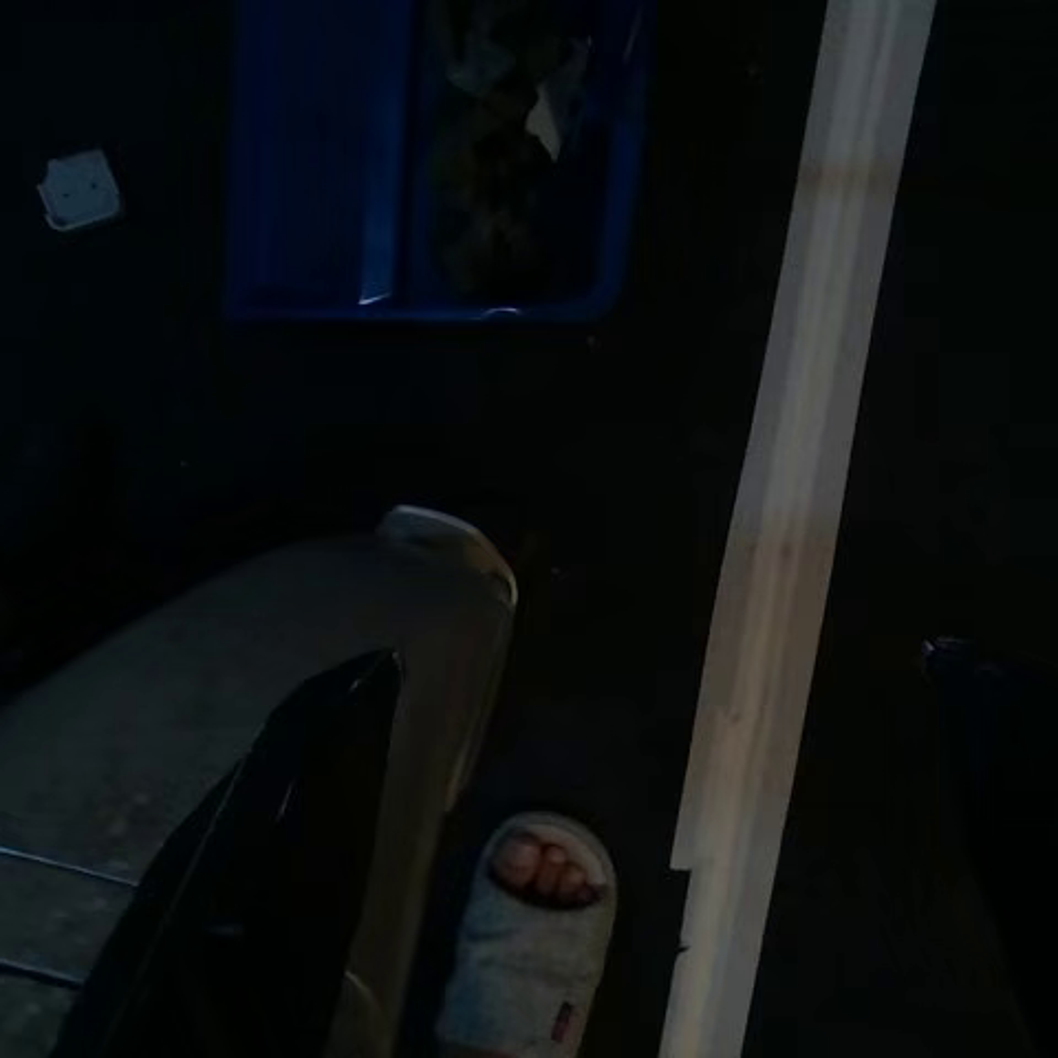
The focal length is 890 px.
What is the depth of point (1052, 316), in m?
0.59
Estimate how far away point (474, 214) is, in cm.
50.1
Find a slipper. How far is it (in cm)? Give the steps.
Position in the image: (530, 964)
Edges: (462, 919), (604, 953)
Apparent span = √((604 − 462)² + (953 − 919)²) = 146 px
True span ≈ 9.8 cm
Distance = focal length × true span / apparent span = 890 × 9.8 / 146 = 59.7 cm
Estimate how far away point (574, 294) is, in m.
0.53
